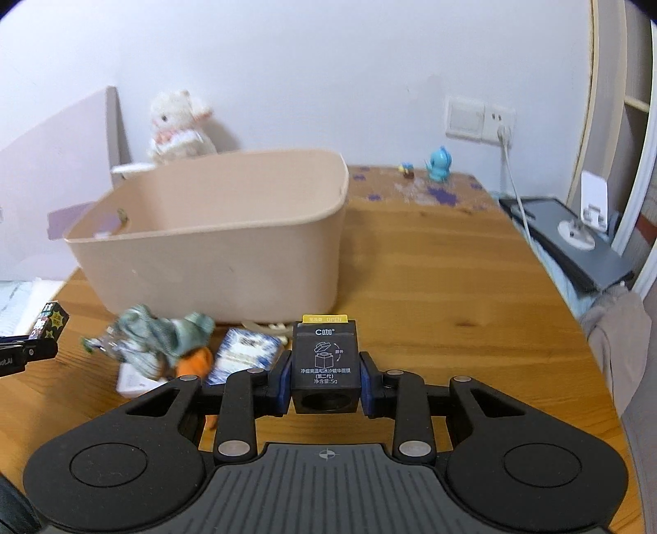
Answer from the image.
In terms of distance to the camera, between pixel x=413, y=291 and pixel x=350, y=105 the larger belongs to pixel x=350, y=105.
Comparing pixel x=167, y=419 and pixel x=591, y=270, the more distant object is pixel x=591, y=270.
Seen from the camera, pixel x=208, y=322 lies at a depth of 0.255 metres.
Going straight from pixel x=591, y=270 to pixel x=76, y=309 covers 0.869 metres.
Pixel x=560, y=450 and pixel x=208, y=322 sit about 0.262 metres from each other.
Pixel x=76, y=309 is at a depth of 0.324 metres.
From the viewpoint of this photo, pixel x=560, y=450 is 0.046 metres away.
